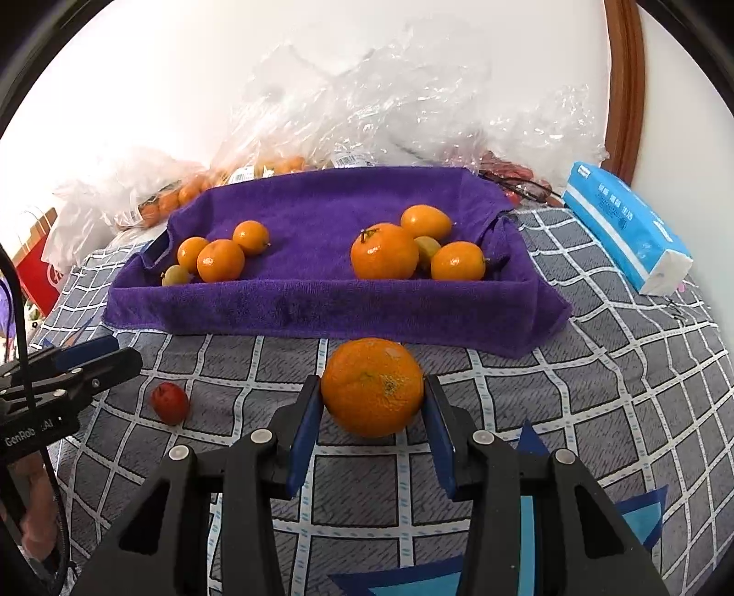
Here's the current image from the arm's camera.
- viewer distance to the spot at (152, 248): 8.7 inches.
- large orange (x, y): (372, 388)
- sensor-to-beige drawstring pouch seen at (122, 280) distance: No beige drawstring pouch in view.
- the spot at (511, 100) → the purple towel-lined tray seen at (321, 303) length: 17.7 inches.
- the grey checked blanket seen at (597, 367) depth value: 4.9 inches.
- camera depth of the small red fruit: 4.8 inches.
